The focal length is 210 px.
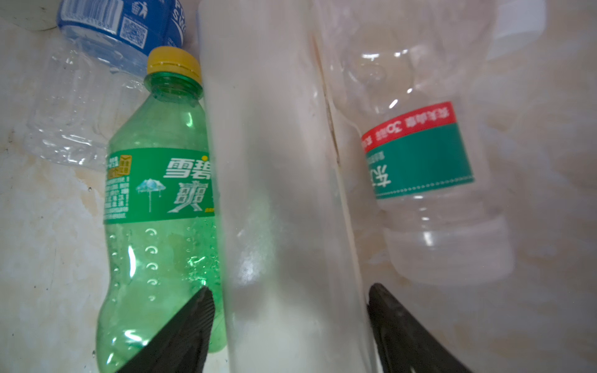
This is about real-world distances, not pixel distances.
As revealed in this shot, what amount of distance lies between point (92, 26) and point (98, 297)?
0.610 ft

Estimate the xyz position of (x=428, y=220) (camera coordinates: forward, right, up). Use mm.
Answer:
(73, 49, -14)

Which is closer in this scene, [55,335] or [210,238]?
[210,238]

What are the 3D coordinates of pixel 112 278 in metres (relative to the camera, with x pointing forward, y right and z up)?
(0.098, -0.084, -0.045)

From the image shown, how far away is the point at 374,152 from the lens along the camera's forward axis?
0.082 metres

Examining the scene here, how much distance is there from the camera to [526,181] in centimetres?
10.3

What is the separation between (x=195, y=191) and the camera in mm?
98

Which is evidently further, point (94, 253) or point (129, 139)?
point (94, 253)

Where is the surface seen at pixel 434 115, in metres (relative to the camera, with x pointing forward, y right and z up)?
(0.072, 0.050, 0.020)

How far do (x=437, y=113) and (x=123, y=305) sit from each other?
14.8 cm

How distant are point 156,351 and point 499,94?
0.586 ft

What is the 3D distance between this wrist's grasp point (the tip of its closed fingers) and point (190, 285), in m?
0.044

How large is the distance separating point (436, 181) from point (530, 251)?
78 mm

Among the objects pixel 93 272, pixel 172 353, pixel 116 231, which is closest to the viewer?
pixel 172 353

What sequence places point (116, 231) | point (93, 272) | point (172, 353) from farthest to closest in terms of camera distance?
point (93, 272)
point (116, 231)
point (172, 353)

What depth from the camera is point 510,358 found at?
0.321 ft

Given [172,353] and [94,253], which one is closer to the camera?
[172,353]

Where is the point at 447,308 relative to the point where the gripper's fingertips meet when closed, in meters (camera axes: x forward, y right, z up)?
(0.012, 0.081, -0.012)

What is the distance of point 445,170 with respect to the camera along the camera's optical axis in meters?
0.070

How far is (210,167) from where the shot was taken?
100mm

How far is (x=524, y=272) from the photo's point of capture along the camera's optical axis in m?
0.100

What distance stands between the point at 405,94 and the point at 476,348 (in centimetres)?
11.9

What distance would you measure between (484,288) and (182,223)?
0.148 m

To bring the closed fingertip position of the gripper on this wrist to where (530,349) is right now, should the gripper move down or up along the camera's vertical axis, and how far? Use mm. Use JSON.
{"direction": "down", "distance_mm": 24}

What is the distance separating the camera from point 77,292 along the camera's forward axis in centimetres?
17.8

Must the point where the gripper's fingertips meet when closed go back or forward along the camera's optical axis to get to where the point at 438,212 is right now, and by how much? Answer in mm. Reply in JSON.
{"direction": "back", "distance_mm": 22}

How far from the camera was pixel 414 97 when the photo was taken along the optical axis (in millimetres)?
75
